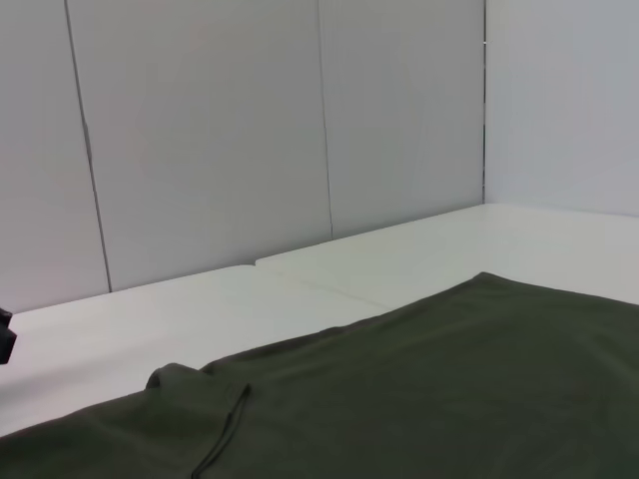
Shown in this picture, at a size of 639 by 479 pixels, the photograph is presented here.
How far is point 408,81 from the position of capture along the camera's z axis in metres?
1.128

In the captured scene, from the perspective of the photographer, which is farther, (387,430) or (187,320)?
(187,320)

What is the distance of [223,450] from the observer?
420 mm

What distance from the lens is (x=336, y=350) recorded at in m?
0.577

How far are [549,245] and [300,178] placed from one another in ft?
1.346

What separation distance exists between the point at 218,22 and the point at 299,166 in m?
0.256

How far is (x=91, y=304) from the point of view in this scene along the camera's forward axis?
2.609 ft

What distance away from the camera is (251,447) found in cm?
42.2

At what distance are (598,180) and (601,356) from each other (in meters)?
0.656

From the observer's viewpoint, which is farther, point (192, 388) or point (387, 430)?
point (192, 388)

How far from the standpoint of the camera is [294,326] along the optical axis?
0.658 meters

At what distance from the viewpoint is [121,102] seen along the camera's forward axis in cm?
82.1

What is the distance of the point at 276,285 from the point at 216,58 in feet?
1.151

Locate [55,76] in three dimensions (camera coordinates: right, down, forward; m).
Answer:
(-0.339, -0.208, 0.767)

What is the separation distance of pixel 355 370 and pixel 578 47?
81.8cm

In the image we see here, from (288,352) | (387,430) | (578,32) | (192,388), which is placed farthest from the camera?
(578,32)

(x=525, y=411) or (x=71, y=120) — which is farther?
(x=71, y=120)

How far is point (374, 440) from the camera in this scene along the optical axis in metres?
0.421

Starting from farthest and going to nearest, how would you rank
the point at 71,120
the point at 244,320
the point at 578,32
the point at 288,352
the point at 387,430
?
the point at 578,32 → the point at 71,120 → the point at 244,320 → the point at 288,352 → the point at 387,430

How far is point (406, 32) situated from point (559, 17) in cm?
26.9

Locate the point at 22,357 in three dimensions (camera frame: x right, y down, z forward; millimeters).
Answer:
(-312, 120, 629)

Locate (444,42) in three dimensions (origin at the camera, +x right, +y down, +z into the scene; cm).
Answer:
(22.8, -38.1, 116.3)

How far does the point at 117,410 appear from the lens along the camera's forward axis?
0.474m
